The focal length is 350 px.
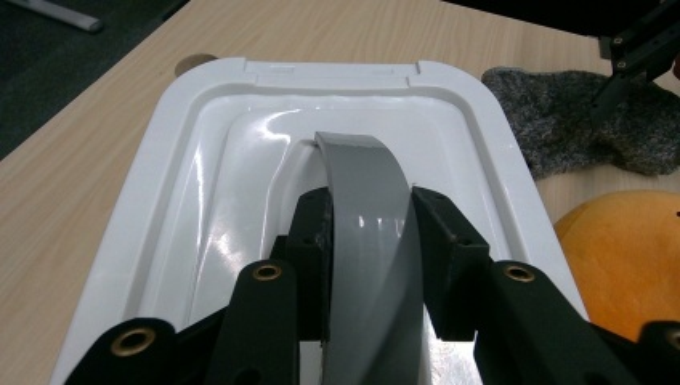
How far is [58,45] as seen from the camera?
142.6cm

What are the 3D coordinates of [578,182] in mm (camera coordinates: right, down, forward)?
(217, -10, 315)

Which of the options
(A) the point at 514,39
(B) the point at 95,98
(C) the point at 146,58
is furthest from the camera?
(A) the point at 514,39

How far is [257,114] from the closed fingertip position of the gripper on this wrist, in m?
0.095

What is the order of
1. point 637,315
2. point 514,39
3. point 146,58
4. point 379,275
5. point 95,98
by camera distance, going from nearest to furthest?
point 379,275
point 637,315
point 95,98
point 146,58
point 514,39

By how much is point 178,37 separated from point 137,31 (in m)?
1.385

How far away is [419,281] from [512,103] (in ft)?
0.994

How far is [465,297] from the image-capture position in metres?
0.075

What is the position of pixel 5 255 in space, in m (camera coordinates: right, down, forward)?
(-0.249, 0.047, 0.257)

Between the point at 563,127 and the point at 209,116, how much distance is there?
0.288 meters

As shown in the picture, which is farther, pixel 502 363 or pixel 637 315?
pixel 637 315

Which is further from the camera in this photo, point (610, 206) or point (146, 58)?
point (146, 58)

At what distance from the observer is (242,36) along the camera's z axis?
412 mm

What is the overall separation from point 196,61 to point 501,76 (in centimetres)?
32.1

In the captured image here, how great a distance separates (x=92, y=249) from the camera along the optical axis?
263 millimetres

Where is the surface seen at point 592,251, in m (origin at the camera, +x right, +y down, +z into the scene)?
(0.135, 0.031, 0.185)

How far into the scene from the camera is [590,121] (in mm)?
263

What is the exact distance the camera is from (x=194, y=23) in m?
0.422

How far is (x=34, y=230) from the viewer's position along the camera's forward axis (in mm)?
269

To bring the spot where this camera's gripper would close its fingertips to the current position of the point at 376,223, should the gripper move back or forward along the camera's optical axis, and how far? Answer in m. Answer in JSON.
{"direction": "back", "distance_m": 0.025}

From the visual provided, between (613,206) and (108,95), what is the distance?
435mm

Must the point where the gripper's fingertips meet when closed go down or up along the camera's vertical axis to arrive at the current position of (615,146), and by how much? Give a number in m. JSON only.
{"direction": "up", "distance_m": 0.048}

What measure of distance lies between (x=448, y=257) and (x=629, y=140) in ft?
1.052

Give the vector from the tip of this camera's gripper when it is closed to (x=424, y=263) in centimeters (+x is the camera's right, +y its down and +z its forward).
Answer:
(1.1, 1.0, -2.7)

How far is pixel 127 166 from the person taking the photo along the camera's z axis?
306 millimetres

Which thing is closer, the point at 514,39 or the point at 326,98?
the point at 326,98

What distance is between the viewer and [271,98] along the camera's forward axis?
181 millimetres
